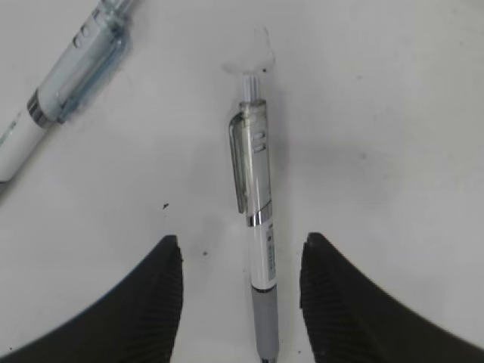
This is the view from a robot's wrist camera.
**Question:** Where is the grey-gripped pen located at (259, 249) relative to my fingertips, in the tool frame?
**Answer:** 0.009m to the right, 0.028m down and 0.034m forward

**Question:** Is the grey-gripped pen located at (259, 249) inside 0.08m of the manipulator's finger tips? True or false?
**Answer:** true

